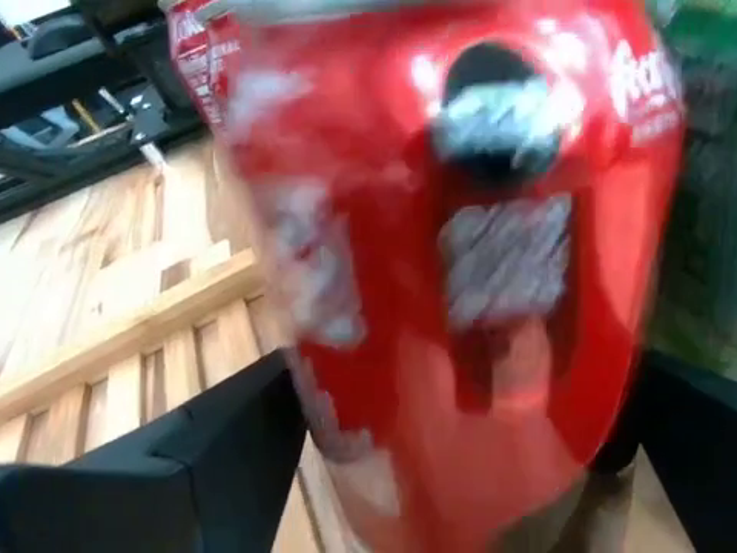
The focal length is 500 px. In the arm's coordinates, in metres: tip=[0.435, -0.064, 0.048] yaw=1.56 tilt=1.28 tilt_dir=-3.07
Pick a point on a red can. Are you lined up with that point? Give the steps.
Red can: pixel (456, 132)
Going straight down, the gripper lands at: (525, 489)
Offset right in the picture ≈ 0.009 m, ignoring height (the point only appears left of the landing spot because of the viewpoint)
Offset up in the picture ≈ -0.021 m, ignoring height (the point only appears above the landing spot because of the viewpoint)
Picture right, in the arm's axes = (cos(yaw), sin(yaw)) = (cos(1.56), sin(1.56)) = (0.011, 1.000)
Picture up, in the arm's axes = (-sin(yaw), cos(yaw)) = (-1.000, 0.011)
Move = offset right * picture right + offset up * picture up = 0.009 * (0.011, 1.000) + (-0.021) * (-1.000, 0.011) = (0.021, 0.009) m
New position = tip + move = (0.435, -0.064) + (0.021, 0.009) = (0.456, -0.055) m
Length of the move = sqrt(0.021^2 + 0.009^2) = 0.023 m
Lined up (within 0.02 m)? 0.023 >= 0.02, so no
